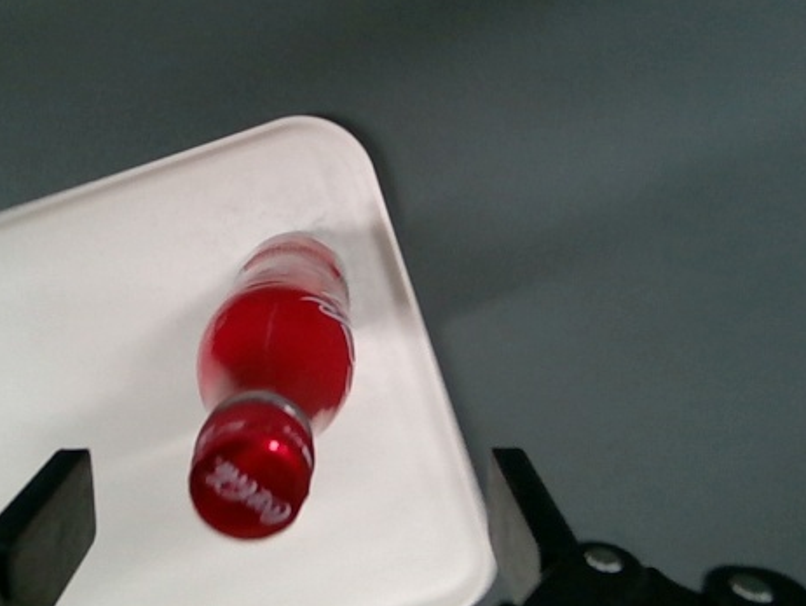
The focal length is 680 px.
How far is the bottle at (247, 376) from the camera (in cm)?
21.0
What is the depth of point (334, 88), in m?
0.306
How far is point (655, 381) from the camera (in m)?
0.331
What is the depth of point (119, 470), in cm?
33.2
